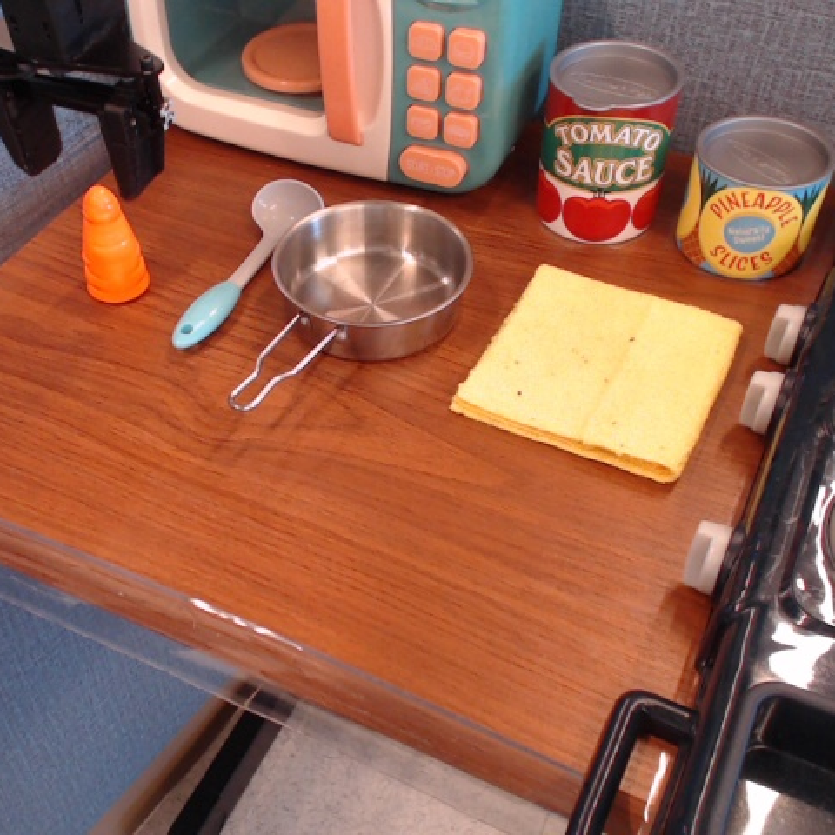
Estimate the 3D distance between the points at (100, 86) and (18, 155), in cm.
6.0
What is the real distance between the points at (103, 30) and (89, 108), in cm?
3.3
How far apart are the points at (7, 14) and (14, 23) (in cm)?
0.4
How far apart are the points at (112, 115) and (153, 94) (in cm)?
2.0
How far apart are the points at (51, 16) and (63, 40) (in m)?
0.011
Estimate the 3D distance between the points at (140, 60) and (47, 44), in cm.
3.8
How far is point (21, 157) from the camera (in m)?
0.491
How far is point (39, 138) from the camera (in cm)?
49.7
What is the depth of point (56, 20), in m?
0.426
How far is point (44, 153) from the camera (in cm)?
50.3
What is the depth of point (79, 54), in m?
0.444
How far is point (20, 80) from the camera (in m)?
0.468
